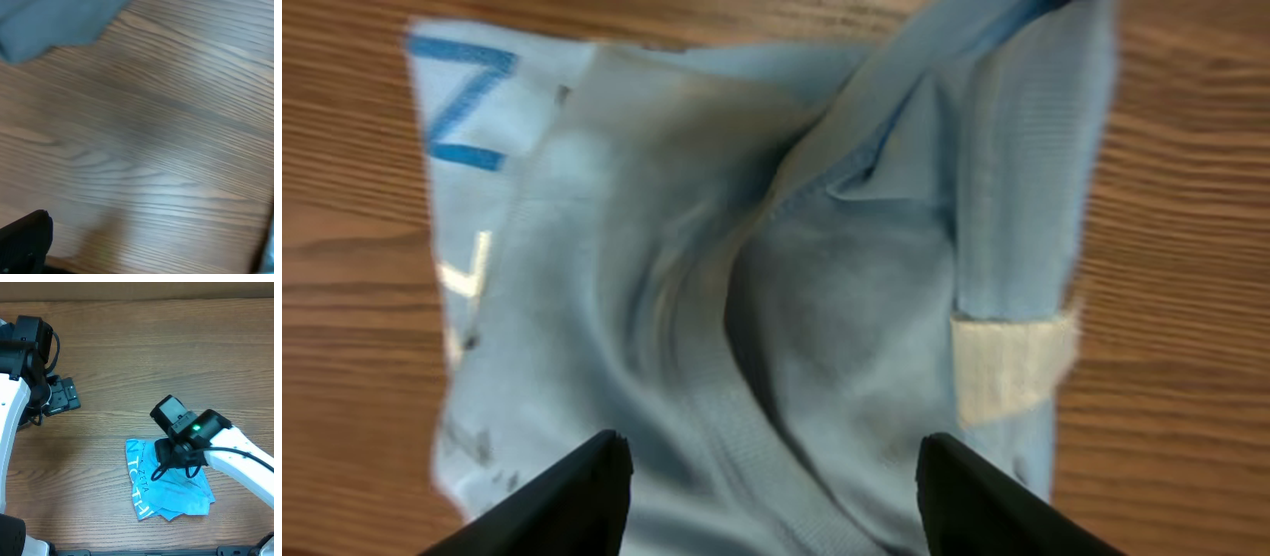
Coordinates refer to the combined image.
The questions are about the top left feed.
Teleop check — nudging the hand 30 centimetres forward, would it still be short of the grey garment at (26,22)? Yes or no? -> no
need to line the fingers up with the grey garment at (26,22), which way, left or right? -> left
